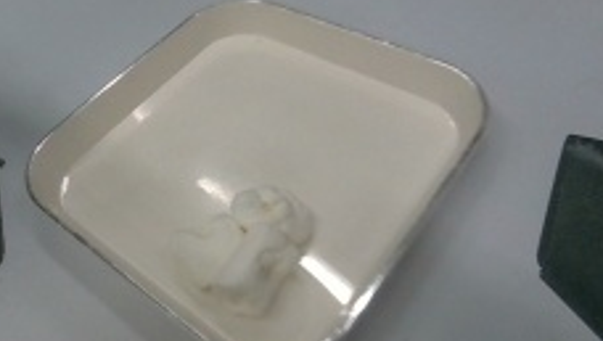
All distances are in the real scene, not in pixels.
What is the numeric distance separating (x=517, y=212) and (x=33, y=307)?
18.3 cm

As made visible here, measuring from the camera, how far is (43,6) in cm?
33.5

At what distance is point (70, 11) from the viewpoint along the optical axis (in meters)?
0.328

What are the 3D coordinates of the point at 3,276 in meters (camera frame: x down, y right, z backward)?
(0.043, -0.119, -0.218)

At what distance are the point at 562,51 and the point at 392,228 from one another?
0.125m

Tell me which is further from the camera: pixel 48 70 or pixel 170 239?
pixel 48 70

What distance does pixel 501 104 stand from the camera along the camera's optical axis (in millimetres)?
258

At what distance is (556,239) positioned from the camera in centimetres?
9.2

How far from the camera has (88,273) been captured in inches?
8.54

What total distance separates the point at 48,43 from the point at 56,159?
4.17 inches

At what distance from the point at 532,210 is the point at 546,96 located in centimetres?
6.0

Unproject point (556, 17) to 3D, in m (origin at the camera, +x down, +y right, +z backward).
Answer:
(-0.074, 0.120, -0.291)

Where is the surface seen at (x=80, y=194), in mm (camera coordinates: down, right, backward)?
(11, -96, -240)

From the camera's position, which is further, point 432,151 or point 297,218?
point 432,151

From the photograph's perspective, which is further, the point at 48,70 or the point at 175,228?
the point at 48,70

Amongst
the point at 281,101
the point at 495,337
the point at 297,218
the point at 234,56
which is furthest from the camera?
the point at 234,56

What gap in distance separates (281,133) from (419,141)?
5.7 cm

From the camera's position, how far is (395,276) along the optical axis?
21.2cm

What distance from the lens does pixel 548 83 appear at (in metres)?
0.264

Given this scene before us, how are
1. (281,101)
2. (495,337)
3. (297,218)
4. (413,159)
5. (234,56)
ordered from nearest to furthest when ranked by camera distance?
(495,337) → (297,218) → (413,159) → (281,101) → (234,56)

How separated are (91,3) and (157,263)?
0.193 meters

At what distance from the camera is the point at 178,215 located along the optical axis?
0.230 m

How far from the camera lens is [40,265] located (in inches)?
8.67
